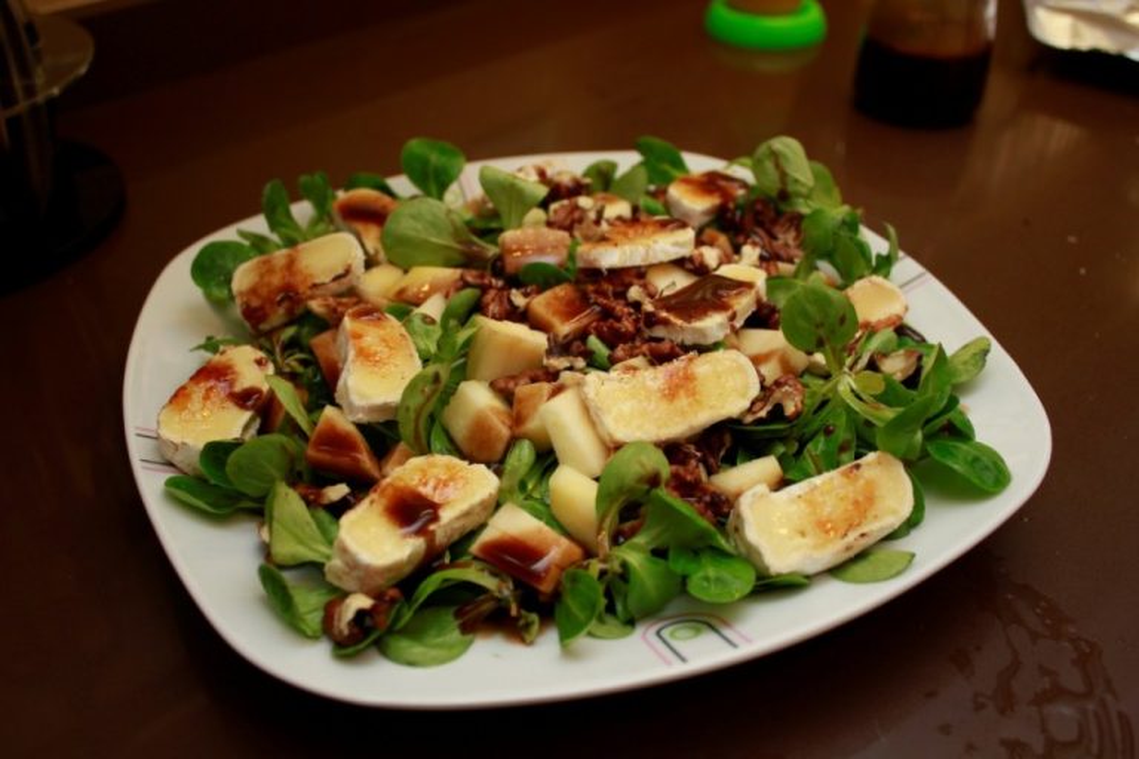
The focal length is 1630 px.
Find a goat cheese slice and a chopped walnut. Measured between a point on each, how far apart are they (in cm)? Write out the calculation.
Goat cheese slice: pixel (822, 516), depth ≈ 49.7 cm
Chopped walnut: pixel (358, 615), depth ≈ 47.1 cm
Offset in the image plane ≈ 14.0 cm
Depth offset = 49.7 - 47.1 = 2.6 cm
Straight-line distance = sqrt(offset in the image plane^2 + depth offset^2) = sqrt(14.0^2 + 2.6^2) = 14.2 cm
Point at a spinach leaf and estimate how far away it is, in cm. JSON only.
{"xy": [432, 237], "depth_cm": 61.7}
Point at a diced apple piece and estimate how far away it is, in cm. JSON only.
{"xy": [525, 549], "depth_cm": 49.0}
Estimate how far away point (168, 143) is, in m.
0.822
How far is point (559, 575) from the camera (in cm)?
48.6
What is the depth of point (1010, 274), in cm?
70.9
